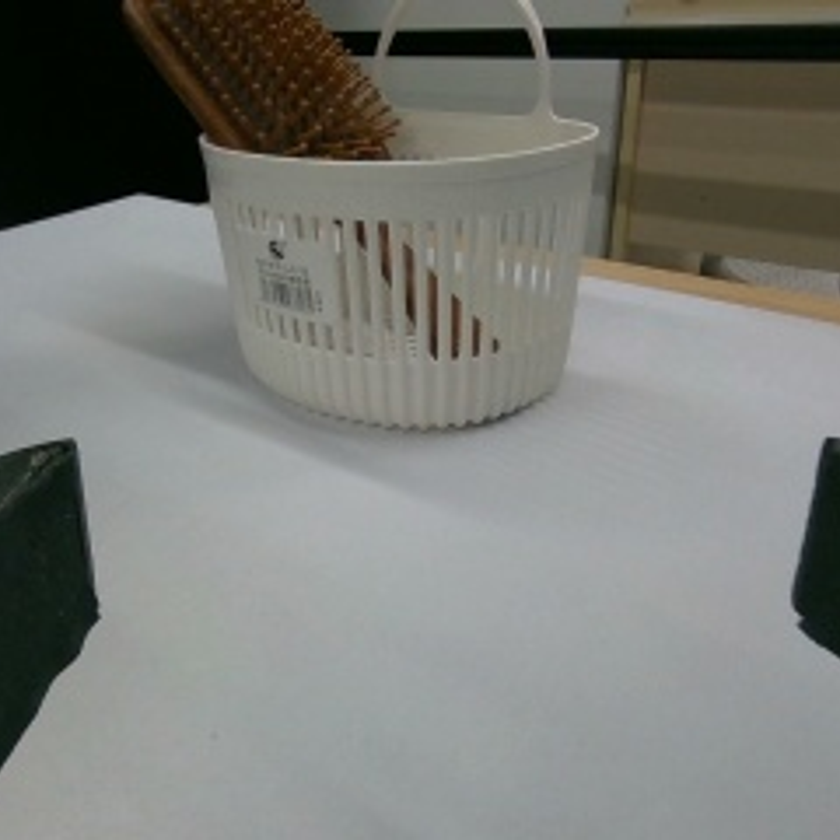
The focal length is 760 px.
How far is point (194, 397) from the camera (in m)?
0.328
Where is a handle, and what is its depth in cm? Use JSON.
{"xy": [544, 99], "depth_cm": 29.8}
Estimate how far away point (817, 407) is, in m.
0.298
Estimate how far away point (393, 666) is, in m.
0.191
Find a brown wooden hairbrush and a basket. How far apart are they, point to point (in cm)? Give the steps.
Brown wooden hairbrush: at (267, 78), depth ≈ 30.5 cm
Basket: at (400, 260), depth ≈ 25.4 cm
Gap across the image ≈ 9.9 cm
Depth gap = 30.5 − 25.4 = 5.1 cm
Total distance = √(gap across the image² + depth gap²) = √(9.9² + 5.1²) = 11.1 cm
